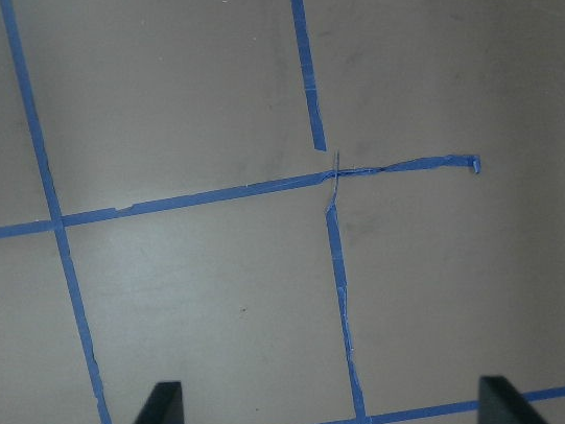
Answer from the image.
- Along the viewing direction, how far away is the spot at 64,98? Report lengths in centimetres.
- 42.6 centimetres
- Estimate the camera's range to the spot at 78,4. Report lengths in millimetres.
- 413 millimetres
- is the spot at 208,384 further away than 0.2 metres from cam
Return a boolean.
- true
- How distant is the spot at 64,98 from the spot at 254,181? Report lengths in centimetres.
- 18.0 centimetres
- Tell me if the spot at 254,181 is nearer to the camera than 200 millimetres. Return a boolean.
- false
